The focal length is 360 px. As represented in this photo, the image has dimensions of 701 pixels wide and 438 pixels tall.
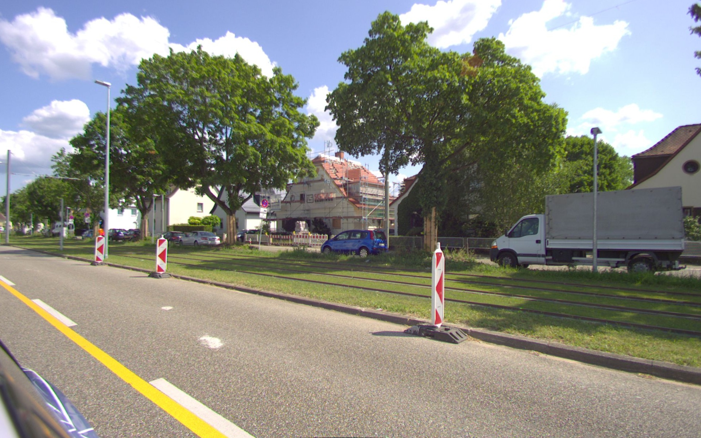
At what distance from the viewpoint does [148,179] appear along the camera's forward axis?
3508 cm

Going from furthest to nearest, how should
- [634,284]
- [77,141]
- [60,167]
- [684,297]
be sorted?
[60,167] > [77,141] > [634,284] > [684,297]

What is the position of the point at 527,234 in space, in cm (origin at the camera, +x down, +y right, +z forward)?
(63, 692, 1387)

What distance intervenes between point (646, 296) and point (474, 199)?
15.6 m

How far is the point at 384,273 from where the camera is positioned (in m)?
12.9

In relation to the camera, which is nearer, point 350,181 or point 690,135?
point 690,135

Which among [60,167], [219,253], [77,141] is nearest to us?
[219,253]

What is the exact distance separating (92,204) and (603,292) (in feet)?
196

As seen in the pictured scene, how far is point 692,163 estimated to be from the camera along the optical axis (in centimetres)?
2101

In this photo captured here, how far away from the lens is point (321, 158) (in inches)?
1662

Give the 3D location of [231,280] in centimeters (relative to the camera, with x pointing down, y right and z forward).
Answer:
(173, -323, 1034)

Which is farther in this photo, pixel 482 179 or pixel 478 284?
pixel 482 179

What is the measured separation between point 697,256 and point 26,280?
84.0 feet

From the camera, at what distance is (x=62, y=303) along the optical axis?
22.9ft

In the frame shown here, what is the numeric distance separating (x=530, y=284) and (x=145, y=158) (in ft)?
122

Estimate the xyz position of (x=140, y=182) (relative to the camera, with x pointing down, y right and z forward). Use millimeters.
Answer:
(-3333, -19945, 35426)

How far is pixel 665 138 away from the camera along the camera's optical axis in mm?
24028

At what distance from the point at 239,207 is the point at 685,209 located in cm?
2420

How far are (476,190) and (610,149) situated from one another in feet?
80.2

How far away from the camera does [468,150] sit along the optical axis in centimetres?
1937

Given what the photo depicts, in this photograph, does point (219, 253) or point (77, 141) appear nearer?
point (219, 253)

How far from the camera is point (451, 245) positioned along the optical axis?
78.9 ft

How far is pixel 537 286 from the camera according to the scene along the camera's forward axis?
9859 mm
